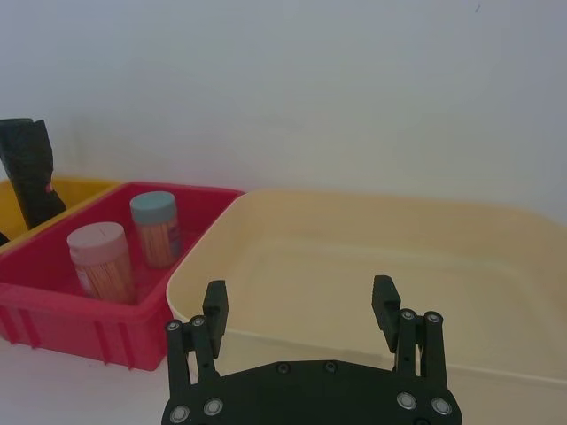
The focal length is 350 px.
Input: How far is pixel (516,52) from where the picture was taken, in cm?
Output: 33.4 cm
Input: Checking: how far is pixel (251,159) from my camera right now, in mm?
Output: 456 mm
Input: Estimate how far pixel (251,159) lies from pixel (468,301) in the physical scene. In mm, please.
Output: 300 mm
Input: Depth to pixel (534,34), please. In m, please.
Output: 0.324 m
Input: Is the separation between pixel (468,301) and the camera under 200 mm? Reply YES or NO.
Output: NO
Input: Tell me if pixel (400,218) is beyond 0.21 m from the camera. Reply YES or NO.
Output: YES
